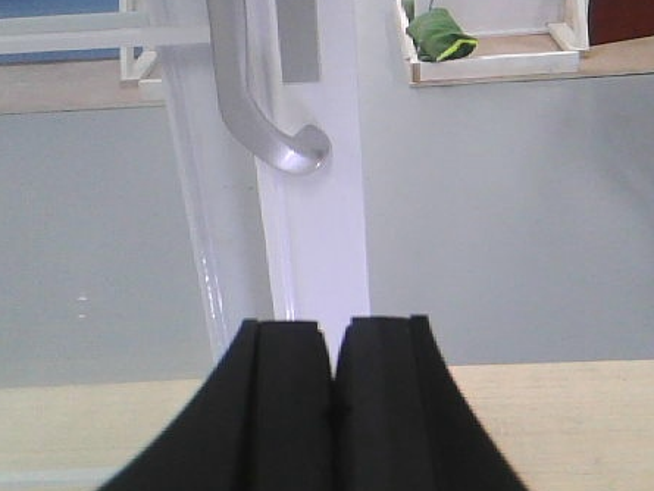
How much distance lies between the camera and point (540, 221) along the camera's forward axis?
1846 millimetres

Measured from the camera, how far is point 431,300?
1604 mm

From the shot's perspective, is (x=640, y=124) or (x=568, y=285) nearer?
(x=568, y=285)

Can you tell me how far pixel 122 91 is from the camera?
50.6cm

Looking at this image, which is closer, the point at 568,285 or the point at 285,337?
the point at 285,337

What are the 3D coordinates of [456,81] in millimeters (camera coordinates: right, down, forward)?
(496, -627, 2719)

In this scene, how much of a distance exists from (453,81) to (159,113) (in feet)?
7.712

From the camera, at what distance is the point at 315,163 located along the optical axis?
1.598 ft

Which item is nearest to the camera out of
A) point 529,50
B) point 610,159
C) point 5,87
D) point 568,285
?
point 5,87

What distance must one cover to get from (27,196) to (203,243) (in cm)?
14.3

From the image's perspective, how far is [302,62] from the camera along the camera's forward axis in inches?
18.70

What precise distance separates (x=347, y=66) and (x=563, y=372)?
1039 millimetres

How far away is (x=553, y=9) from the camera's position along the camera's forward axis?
3097 millimetres

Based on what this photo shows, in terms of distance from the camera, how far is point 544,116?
2399mm

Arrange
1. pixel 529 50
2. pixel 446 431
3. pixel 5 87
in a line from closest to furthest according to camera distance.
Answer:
pixel 446 431 → pixel 5 87 → pixel 529 50

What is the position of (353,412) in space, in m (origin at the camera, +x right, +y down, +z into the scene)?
(0.003, 0.020, 0.091)

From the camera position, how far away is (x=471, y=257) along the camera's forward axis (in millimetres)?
1734

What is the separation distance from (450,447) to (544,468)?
1.192 metres

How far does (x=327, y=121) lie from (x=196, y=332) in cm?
23.3

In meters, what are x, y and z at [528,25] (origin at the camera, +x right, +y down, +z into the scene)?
(0.893, -0.974, 3.132)

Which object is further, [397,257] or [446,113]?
[446,113]

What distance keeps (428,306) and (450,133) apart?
3.065ft

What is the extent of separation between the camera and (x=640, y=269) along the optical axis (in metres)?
1.642
